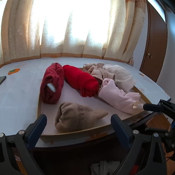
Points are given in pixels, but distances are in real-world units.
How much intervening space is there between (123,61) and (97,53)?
0.302 m

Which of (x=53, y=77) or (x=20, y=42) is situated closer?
(x=53, y=77)

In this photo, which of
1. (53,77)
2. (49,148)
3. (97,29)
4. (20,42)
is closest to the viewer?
(49,148)

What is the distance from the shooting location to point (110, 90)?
188mm

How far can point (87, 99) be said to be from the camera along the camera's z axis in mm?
212

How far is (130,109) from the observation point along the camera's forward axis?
0.178m

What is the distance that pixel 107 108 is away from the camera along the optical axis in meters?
0.193

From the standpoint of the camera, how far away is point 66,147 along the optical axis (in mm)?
107

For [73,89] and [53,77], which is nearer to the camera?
[53,77]

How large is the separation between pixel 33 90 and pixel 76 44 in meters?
0.462

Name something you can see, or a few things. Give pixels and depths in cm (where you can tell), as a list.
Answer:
- bright red roll (80, 82): 19.7 cm
- dark red roll (52, 85): 15.7 cm
- tan roll (72, 117): 11.0 cm
- shallow wooden tray (80, 131): 10.7 cm
- white tablecloth (13, 97): 16.3 cm
- wooden door (154, 47)

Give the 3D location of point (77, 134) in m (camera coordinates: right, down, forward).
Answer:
(-0.014, 0.073, 0.111)

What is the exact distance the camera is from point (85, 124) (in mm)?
117

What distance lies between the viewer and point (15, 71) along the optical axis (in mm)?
297

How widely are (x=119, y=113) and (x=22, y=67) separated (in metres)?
0.495

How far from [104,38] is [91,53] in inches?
6.58

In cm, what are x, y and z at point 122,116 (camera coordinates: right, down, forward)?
(8.5, 6.8, 17.6)

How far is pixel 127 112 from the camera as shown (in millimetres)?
183
